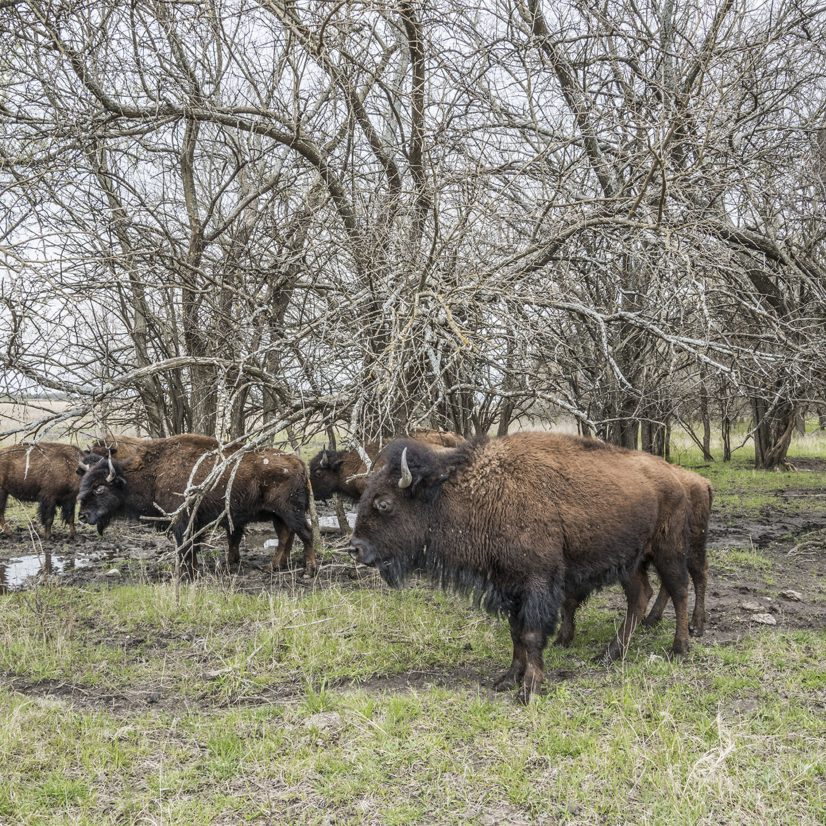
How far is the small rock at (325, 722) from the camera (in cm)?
501.6
